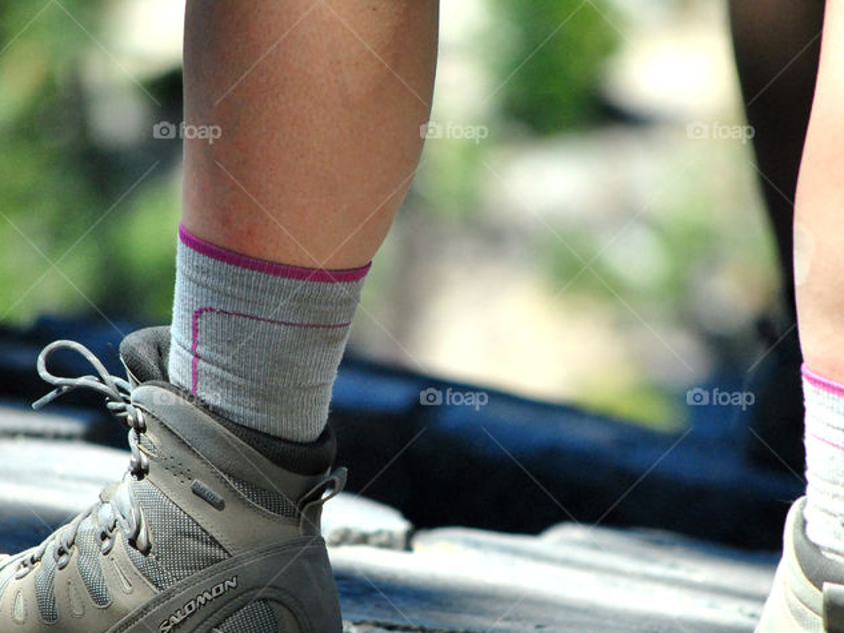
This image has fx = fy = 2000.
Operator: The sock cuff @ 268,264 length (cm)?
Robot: about 10.9cm
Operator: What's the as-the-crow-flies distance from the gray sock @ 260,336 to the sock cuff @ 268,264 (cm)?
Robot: about 4.3cm
